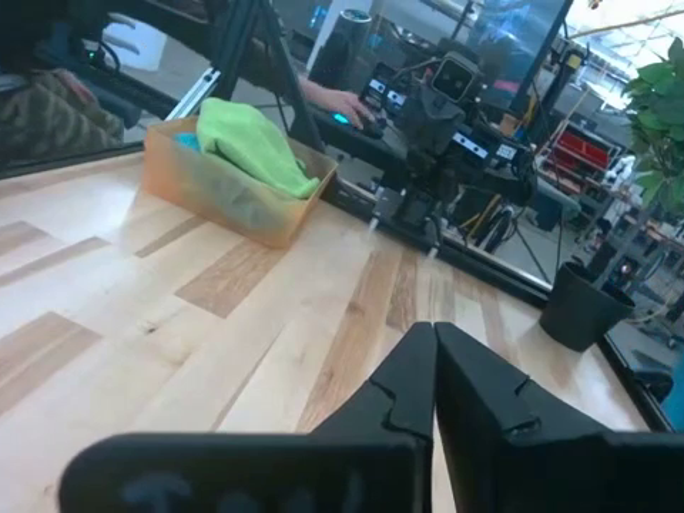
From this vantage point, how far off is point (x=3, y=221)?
Approximately 38 cm
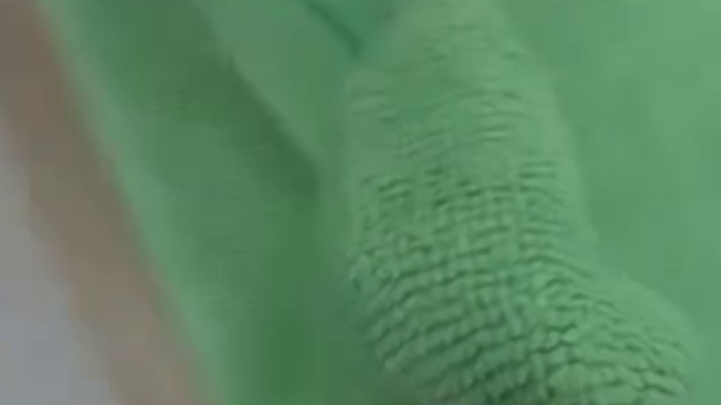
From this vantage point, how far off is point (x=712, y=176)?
Approximately 21 cm
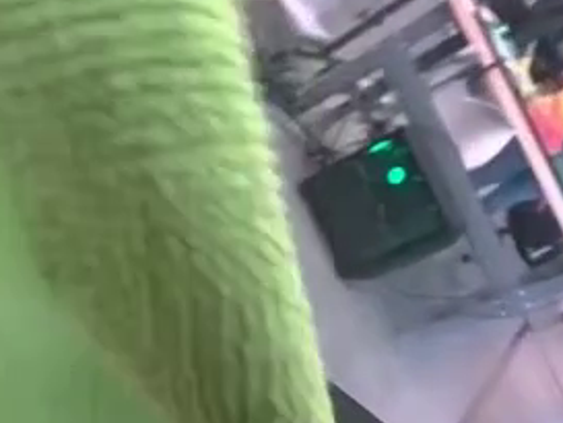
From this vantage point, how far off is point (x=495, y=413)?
Approximately 352 cm
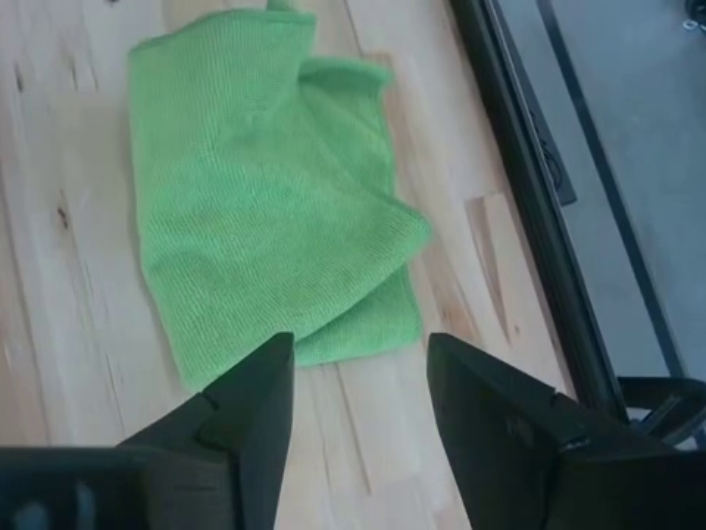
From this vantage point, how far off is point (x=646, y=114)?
Approximately 198 cm
